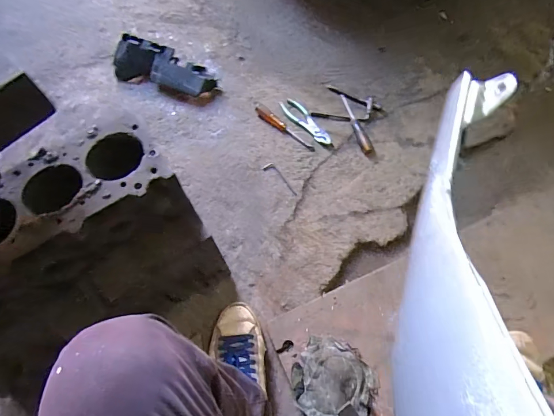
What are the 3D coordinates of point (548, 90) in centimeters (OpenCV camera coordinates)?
(80.2, -34.8, 108.1)

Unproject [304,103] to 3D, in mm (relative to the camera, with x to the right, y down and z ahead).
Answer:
(80, -300, 1049)

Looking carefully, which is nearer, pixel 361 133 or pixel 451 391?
pixel 451 391

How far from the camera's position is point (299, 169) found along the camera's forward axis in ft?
3.092

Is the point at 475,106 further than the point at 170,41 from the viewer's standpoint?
No

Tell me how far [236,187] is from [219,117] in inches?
10.02

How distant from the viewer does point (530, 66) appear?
1.127 meters

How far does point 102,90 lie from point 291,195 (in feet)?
2.263

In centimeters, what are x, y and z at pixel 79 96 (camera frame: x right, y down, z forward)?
(-59.3, -33.5, 110.0)

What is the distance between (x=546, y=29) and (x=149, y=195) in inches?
52.36

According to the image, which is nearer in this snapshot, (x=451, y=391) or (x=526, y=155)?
(x=451, y=391)

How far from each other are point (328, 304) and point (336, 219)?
22.0cm

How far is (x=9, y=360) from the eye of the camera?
0.619 m

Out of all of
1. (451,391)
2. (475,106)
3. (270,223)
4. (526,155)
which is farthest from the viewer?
(526,155)

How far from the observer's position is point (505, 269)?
75.6 centimetres

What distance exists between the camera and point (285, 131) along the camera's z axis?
0.999 meters

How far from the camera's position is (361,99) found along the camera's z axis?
1.053m

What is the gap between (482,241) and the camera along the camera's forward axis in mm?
780

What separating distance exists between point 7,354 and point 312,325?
1.743ft

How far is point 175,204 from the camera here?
1.913 feet

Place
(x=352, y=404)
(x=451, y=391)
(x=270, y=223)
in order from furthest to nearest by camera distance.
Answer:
(x=270, y=223) > (x=352, y=404) > (x=451, y=391)

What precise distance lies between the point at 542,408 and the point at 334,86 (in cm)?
101.4

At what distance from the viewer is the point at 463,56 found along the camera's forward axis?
3.916 ft
